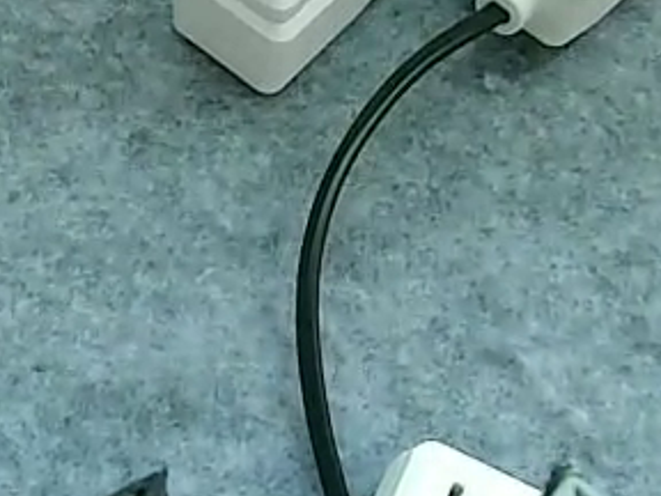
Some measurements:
Relative to the camera, the spot at pixel (409, 492) sits at a depth of 167 mm.
The depth at the spot at pixel (636, 102) is 244 mm.
The Euclidean distance from the spot at pixel (42, 217) to the spot at pixel (409, 492) measures 92 mm.
In the real scene, the spot at pixel (531, 168) and the spot at pixel (145, 129) are separated by 83 mm, point to point.
The spot at pixel (187, 143) is at a depth of 218 mm.
The distance from the camera to the spot at pixel (145, 129) comes out to 218 mm.
The depth at the spot at pixel (542, 166) is 231 mm.
